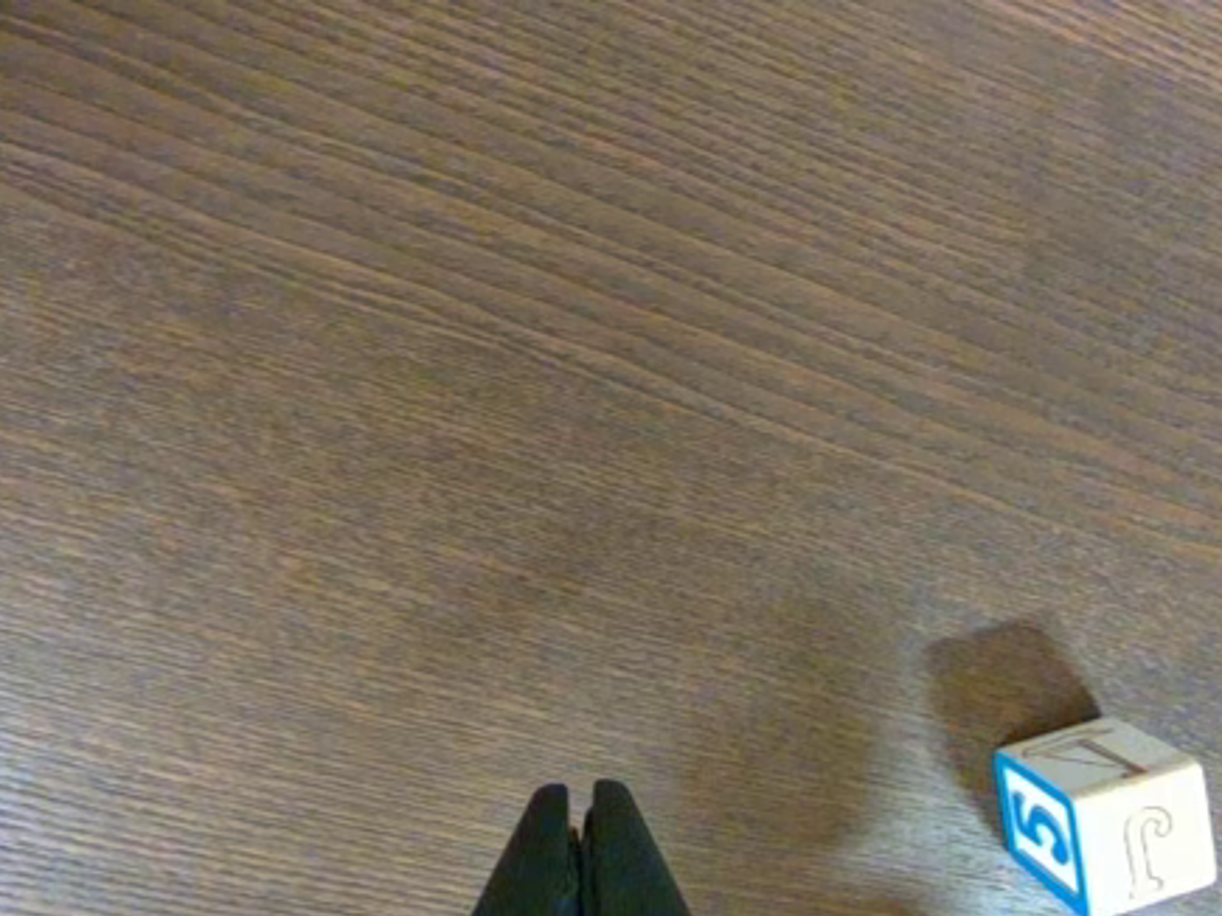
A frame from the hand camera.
| the cube at [1102, 790] depth (from camera) | 19.2 cm |
| estimated width of the cube at [1102, 790] | 4.4 cm |
